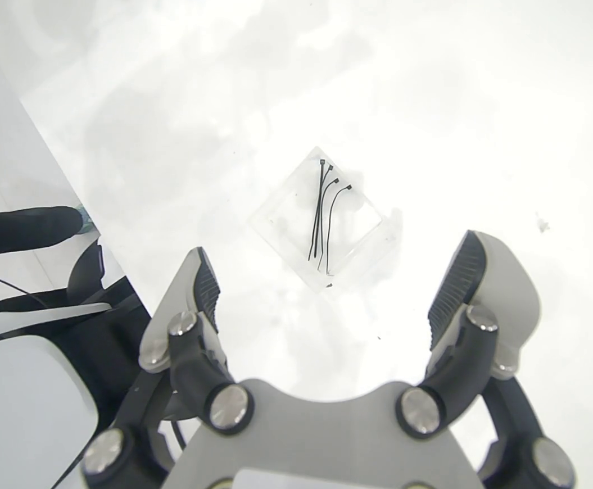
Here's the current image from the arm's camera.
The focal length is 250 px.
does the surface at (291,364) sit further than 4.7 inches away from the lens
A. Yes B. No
A. Yes

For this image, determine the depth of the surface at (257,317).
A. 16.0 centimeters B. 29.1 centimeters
B. 29.1 centimeters

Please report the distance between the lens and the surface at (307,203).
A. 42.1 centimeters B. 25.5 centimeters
B. 25.5 centimeters

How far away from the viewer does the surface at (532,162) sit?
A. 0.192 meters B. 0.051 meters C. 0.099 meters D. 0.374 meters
A. 0.192 meters

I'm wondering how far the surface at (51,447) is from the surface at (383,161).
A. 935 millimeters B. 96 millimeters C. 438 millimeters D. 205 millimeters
C. 438 millimeters

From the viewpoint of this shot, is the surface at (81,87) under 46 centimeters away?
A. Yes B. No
A. Yes

